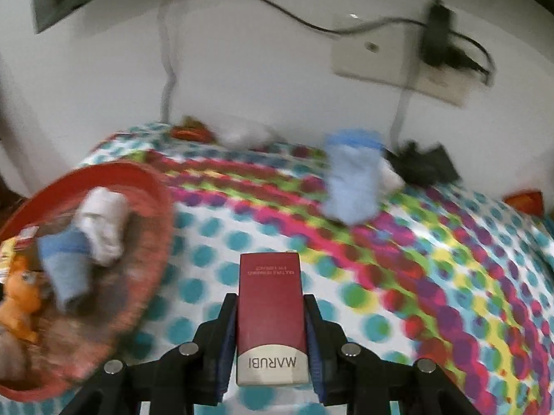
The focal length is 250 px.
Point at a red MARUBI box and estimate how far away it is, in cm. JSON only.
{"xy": [271, 315], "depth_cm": 10.0}
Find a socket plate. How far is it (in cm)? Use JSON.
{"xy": [397, 67], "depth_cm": 22.2}
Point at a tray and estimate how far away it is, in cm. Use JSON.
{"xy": [149, 237], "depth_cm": 24.8}
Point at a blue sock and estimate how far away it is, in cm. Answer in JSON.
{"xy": [352, 179], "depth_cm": 22.9}
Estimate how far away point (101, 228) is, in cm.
21.1
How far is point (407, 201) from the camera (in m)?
0.271
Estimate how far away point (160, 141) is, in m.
0.371
